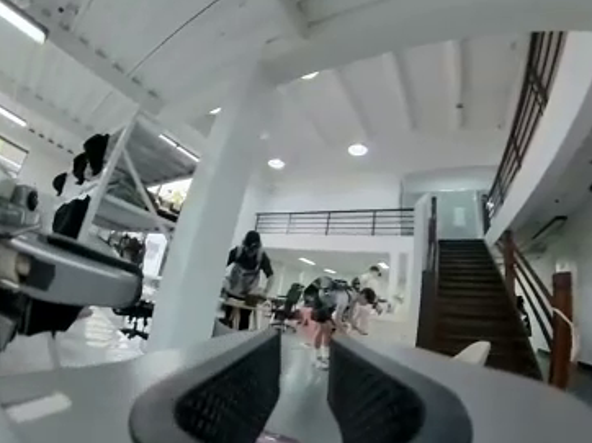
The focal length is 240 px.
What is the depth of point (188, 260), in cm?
109.1
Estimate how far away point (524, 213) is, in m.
2.91
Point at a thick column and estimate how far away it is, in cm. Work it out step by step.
Pixel: (211, 226)
Opposite edges: (181, 214), (235, 228)
Size in pixels = sqrt((235 - 181)^2 + (228 - 214)^2) = 56 px
Real size ≈ 30.1 cm
Distance = focal length * real size / size in pixels = 240 * 30.1 / 56 = 129.0 cm
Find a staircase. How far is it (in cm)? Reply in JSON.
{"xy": [476, 288], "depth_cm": 341.3}
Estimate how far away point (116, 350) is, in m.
1.13
